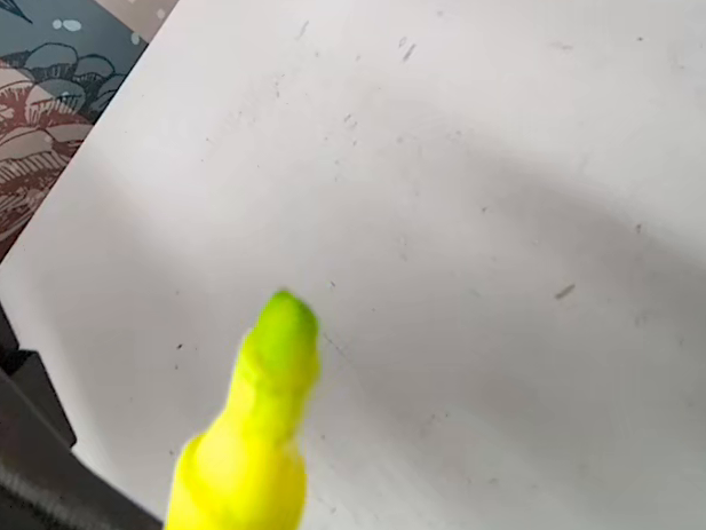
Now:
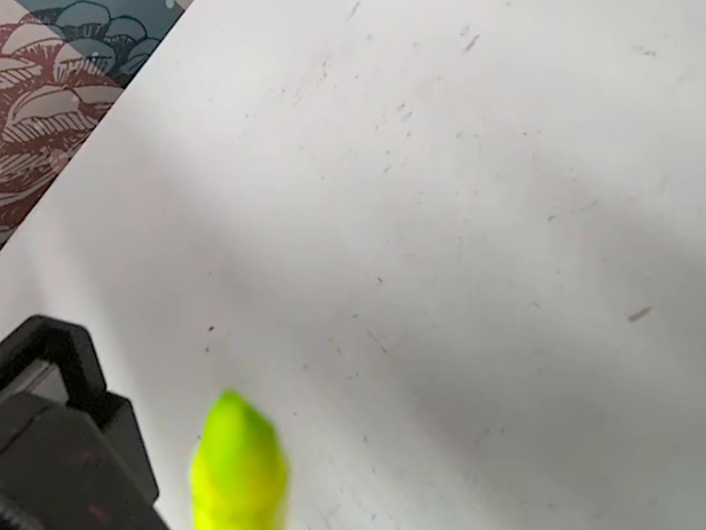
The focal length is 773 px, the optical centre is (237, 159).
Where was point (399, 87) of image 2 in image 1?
[345, 99]
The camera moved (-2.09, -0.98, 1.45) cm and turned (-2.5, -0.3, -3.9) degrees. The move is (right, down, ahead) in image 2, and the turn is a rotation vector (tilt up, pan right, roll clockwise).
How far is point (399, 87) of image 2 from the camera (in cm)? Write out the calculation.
Match in image 1: (345, 99)
Lens distortion: small
With the camera's turn undone = (345, 99) rotated by (2.5, 0.3, 3.9) degrees = (355, 73)
Disparity in x = 355 − 399 = -44 px
Pixels from centre = 355 − 237 = 118 px
Depth = (focal length × move right − pixels from centre × move ahead) ÷ disparity = (773 × (-2.09) − 118 × 1.45) ÷ (-44) = (-1615.57 − 171.1) ÷ (-44) = -1786.67 ÷ (-44) = 40.6 cm
